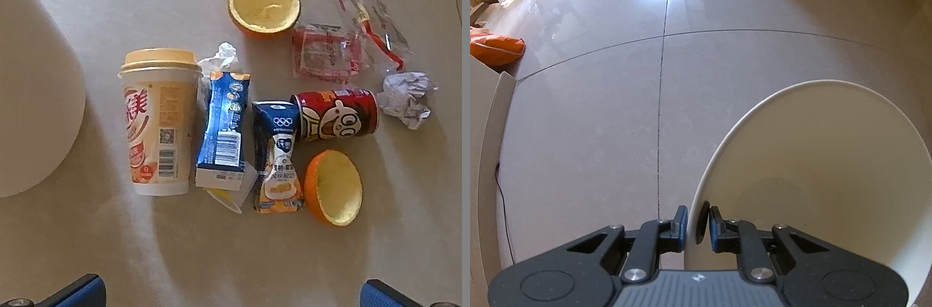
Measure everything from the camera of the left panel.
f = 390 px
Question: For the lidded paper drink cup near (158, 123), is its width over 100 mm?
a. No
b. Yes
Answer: a

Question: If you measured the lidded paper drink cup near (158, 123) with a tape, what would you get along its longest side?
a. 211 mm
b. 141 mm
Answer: b

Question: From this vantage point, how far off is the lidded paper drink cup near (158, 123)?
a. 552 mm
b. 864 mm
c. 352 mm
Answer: c

